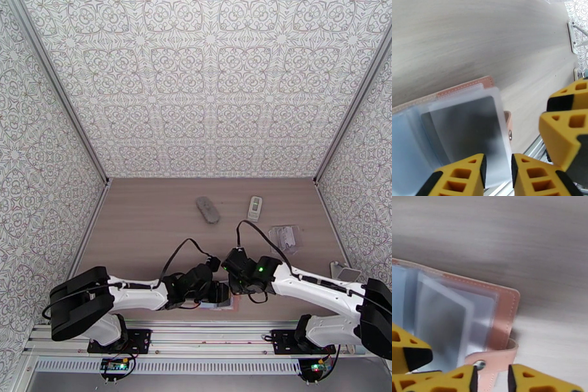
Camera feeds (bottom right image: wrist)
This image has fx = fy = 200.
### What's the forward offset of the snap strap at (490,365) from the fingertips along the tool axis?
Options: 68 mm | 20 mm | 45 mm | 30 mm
30 mm

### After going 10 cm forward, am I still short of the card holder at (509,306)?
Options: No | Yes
No

